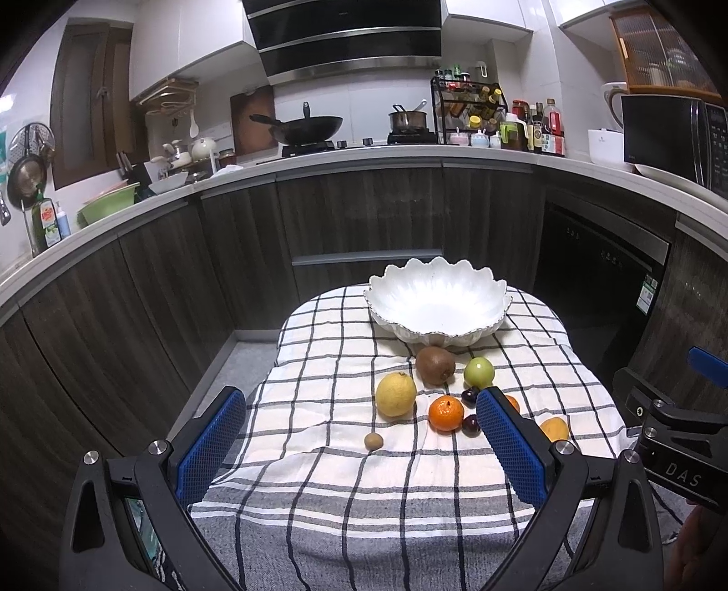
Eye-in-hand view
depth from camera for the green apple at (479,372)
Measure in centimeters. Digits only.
36.9
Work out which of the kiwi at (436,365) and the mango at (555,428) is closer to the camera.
mango
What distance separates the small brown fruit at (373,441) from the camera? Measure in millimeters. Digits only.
315
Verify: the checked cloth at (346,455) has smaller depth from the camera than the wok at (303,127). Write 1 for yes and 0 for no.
1
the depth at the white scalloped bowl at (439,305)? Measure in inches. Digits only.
23.2
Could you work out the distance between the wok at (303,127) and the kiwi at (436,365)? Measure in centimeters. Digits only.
104.3
